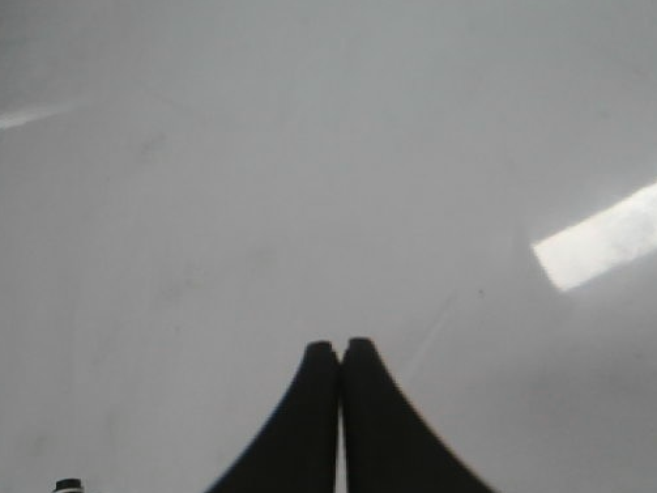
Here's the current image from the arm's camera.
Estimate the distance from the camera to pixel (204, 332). 14.5 inches
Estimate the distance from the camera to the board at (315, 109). 14.7 inches
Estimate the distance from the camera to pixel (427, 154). 12.4 inches
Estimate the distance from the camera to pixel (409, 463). 3.0 inches
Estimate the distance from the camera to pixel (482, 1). 12.8 inches
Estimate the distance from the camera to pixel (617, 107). 10.3 inches
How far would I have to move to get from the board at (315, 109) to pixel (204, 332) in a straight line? 5.7 inches
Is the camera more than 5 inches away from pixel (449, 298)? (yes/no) yes
